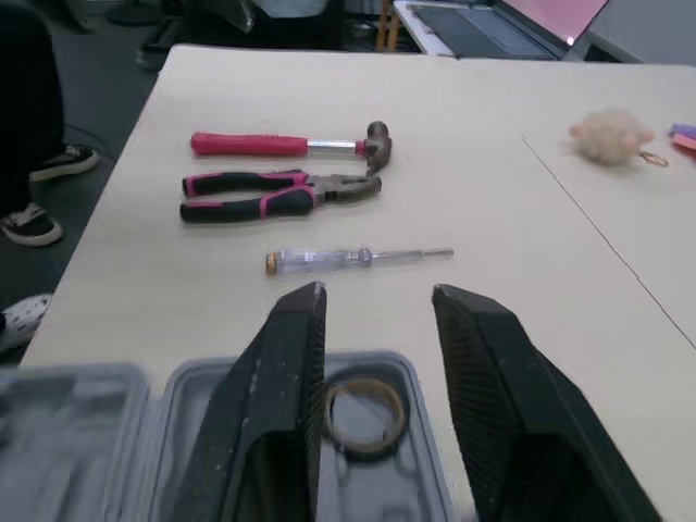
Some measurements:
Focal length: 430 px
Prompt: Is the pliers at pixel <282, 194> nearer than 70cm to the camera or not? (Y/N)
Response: Y

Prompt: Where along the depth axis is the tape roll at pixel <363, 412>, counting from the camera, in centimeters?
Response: Its depth is about 20.2cm.

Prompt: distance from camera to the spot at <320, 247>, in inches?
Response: I'd say 11.7in.

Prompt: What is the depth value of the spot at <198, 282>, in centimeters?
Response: It's 26.8cm away.

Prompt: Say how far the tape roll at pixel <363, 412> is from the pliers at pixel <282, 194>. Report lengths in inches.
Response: It's about 6.8in.

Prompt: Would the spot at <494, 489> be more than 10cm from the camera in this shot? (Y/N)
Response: N

